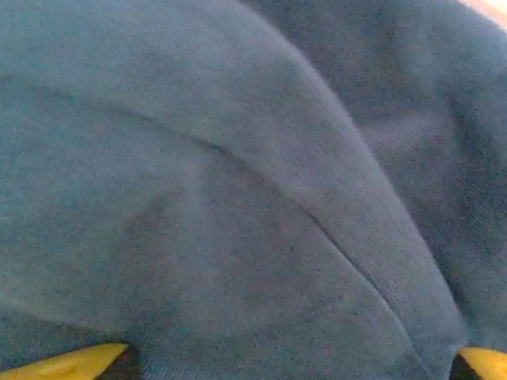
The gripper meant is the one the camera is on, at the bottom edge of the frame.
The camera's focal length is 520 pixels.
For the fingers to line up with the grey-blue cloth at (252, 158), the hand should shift seven millimetres left.
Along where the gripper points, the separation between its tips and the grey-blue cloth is twenty millimetres.
